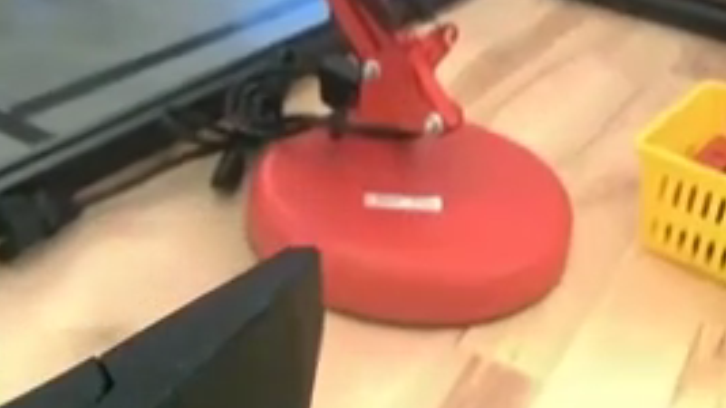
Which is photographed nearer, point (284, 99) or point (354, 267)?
point (354, 267)

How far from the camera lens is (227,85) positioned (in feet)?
1.60

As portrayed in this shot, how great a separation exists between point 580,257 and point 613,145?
13.1cm

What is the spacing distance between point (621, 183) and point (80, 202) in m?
0.27

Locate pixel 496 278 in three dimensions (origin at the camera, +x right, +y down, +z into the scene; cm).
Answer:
(5.5, 3.0, 35.6)

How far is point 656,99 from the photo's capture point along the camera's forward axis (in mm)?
578

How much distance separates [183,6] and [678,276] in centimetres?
287.6

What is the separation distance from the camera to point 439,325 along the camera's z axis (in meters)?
0.36

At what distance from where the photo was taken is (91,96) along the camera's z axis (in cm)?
246.0

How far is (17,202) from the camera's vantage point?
37.8 centimetres

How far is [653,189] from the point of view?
15.41 inches

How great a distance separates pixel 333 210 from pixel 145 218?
8.7cm

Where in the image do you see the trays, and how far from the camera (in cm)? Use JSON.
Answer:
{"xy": [721, 218], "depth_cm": 37.6}

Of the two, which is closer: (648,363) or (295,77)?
(648,363)

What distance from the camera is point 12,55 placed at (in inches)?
103.55

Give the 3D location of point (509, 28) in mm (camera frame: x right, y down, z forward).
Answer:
(115, -136, 670)

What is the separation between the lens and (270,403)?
0.296ft

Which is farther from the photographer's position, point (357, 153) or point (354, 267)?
point (357, 153)
